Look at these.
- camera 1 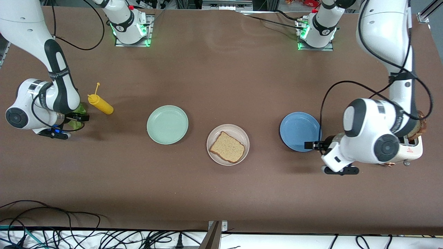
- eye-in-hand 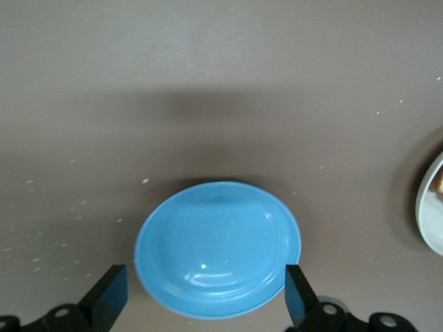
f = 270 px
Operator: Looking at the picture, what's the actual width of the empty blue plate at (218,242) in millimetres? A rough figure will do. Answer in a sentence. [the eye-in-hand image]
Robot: The empty blue plate at (218,242) is approximately 202 mm in width.
